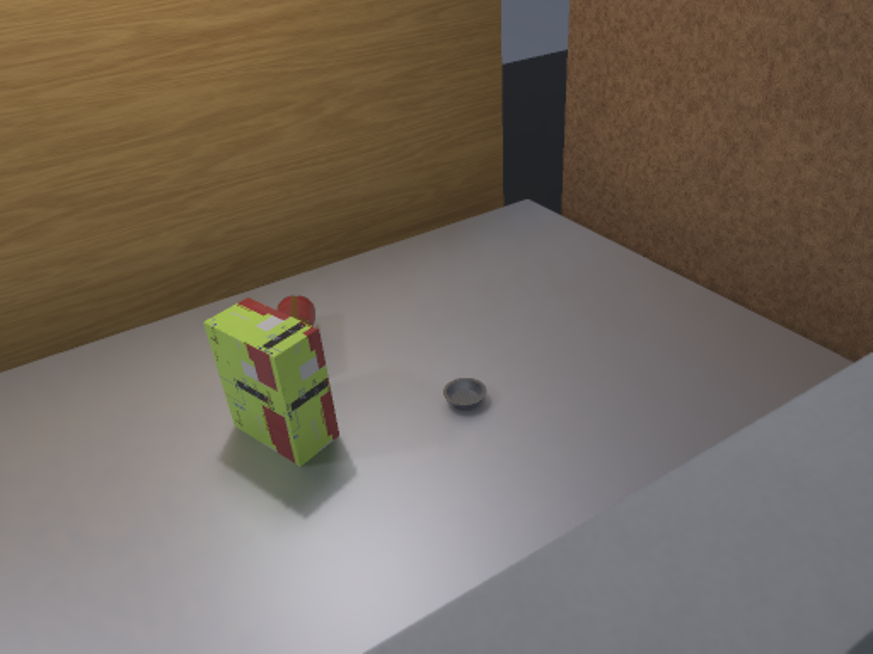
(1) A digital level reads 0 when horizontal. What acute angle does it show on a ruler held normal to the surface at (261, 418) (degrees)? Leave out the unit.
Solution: 0
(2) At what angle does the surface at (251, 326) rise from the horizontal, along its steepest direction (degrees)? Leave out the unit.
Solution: 0
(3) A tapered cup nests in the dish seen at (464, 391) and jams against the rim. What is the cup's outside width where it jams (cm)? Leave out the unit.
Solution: 4.3
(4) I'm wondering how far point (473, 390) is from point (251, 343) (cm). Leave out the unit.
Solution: 27.4
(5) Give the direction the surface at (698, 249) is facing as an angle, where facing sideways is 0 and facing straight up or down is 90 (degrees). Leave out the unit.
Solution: 0
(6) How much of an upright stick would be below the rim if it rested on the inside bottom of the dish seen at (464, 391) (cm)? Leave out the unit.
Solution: 1.1
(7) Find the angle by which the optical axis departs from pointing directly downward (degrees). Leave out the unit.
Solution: 56
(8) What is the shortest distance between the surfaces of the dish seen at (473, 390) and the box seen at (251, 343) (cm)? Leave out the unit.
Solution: 12.7
